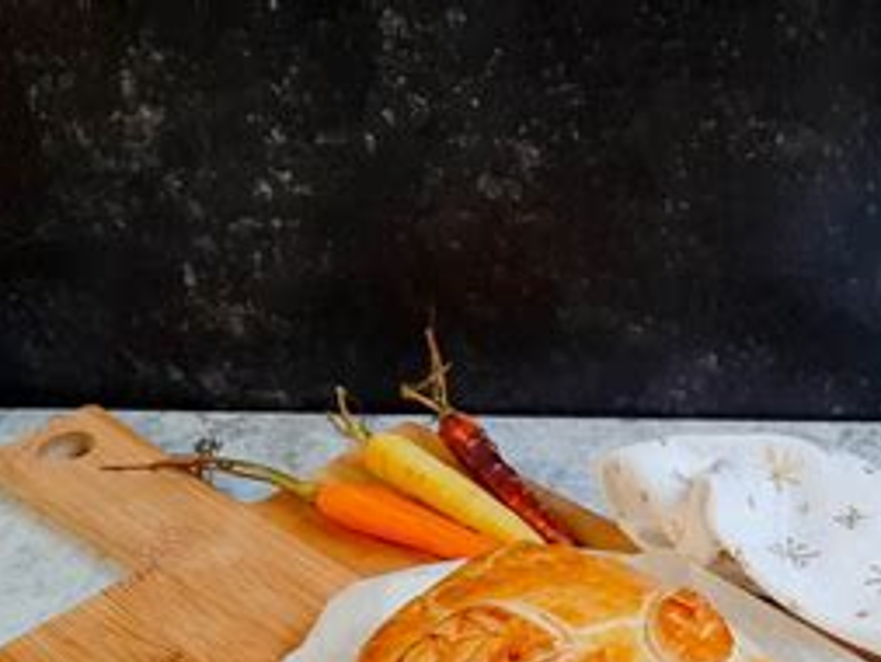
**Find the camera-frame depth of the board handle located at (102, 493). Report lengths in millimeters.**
901 mm.

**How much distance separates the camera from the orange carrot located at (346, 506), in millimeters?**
875 mm.

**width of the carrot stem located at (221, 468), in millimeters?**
6 mm.

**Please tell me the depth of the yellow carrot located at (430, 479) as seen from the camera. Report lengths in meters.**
0.88 m.

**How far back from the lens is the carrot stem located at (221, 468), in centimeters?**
90 cm.

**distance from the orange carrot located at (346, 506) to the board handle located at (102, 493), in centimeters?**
11 cm.

